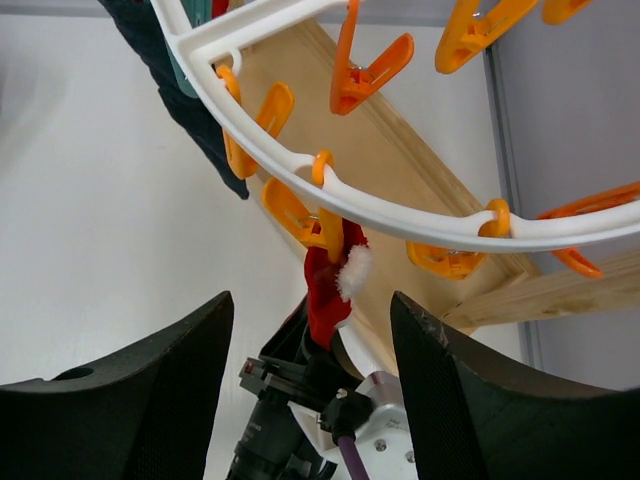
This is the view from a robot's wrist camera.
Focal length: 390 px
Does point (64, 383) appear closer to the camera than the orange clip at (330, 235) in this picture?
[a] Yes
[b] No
[a] Yes
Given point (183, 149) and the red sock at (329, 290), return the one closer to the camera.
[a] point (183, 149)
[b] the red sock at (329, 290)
[b] the red sock at (329, 290)
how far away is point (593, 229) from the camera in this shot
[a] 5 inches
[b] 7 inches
[a] 5 inches
